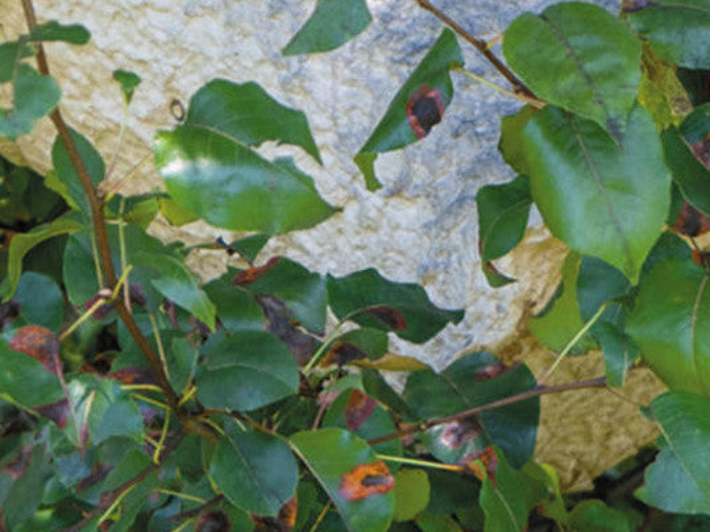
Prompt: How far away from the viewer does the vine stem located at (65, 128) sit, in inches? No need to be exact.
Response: approximately 32 inches

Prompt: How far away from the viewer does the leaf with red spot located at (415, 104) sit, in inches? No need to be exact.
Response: approximately 33 inches

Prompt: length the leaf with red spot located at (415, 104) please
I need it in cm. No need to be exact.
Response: approximately 6 centimeters

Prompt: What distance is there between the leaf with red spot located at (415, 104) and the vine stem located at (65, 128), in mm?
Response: approximately 119 millimeters

